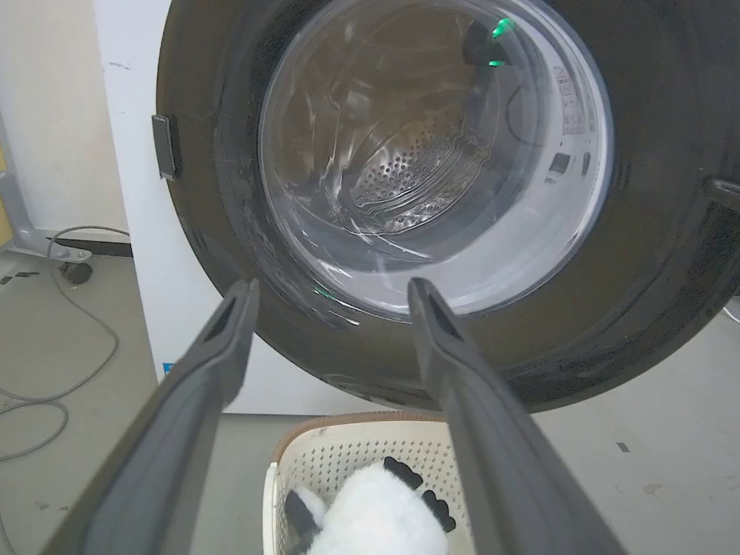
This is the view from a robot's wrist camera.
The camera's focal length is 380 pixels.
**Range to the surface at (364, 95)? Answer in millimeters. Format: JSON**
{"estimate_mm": 420}

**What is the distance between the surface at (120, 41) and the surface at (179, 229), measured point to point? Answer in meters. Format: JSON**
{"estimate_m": 0.196}

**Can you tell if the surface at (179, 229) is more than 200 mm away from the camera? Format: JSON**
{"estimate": true}

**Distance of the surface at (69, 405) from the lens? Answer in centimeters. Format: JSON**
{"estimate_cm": 60.6}

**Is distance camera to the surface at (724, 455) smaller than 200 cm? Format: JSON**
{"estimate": true}

